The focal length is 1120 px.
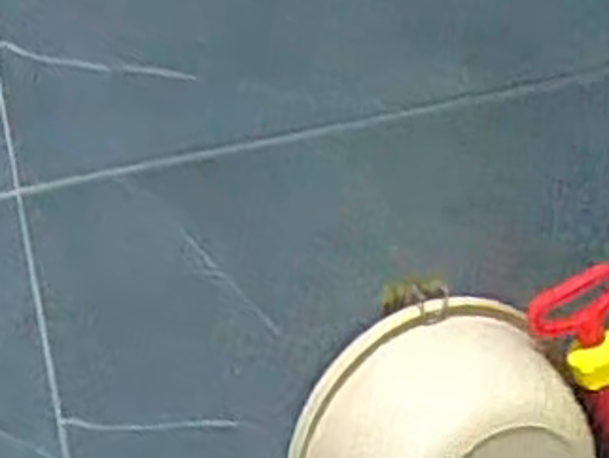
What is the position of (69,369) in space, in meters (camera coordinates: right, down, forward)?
(-0.183, 0.109, 0.884)

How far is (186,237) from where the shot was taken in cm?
89.3

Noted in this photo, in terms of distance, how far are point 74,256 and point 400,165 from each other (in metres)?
0.369

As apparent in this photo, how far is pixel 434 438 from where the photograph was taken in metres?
0.975

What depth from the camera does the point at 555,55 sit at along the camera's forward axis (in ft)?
3.305

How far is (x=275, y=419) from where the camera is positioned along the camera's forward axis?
96.4 centimetres

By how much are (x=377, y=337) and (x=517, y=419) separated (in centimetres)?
13.5

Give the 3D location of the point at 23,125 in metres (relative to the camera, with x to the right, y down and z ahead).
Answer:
(-0.203, -0.075, 0.816)

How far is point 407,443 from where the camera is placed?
964mm

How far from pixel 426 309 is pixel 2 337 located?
0.349 metres

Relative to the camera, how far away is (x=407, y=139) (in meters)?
1.036

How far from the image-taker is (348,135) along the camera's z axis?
96.5cm

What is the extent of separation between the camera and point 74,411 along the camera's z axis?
0.892m

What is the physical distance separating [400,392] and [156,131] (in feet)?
1.029

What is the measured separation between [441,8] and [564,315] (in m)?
0.290

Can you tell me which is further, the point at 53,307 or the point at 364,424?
the point at 364,424

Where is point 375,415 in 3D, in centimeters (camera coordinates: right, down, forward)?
(6.1, 15.9, 97.0)

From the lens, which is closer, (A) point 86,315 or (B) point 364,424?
(A) point 86,315

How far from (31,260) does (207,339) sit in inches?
6.39

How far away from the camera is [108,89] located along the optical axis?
32.97 inches
